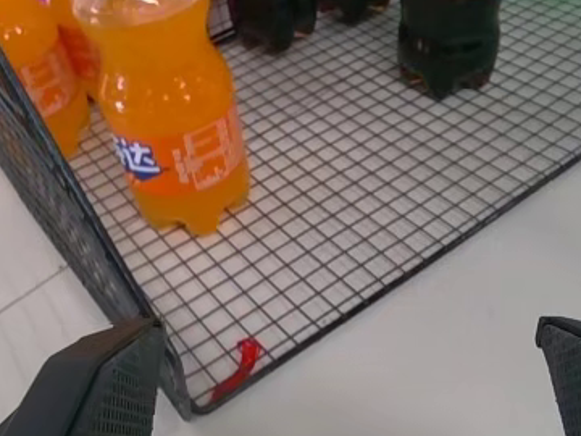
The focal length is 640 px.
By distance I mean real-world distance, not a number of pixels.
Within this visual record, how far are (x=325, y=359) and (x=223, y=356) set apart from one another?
0.044 m

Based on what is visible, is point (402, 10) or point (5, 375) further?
point (402, 10)

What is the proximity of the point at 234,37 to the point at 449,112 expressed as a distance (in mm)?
171

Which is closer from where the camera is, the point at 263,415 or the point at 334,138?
the point at 263,415

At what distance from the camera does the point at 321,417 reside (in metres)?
0.239

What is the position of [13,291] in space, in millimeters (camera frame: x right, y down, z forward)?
(-138, 37, 315)

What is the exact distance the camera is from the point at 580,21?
1.447 ft

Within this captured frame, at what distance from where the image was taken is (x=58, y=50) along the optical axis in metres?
0.364

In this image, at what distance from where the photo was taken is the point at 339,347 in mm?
262

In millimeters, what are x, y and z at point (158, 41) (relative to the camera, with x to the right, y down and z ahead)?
(-53, -71, 263)

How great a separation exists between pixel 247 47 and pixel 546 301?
0.282 m

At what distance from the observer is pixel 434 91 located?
0.385 m

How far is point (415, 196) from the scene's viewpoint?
32.9cm

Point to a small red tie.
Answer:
[244, 365]

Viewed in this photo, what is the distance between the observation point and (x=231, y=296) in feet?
0.958

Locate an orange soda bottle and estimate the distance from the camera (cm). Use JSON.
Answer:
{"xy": [162, 78], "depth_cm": 27.2}

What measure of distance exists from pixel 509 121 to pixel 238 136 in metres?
0.162

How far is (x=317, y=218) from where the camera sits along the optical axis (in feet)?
1.069
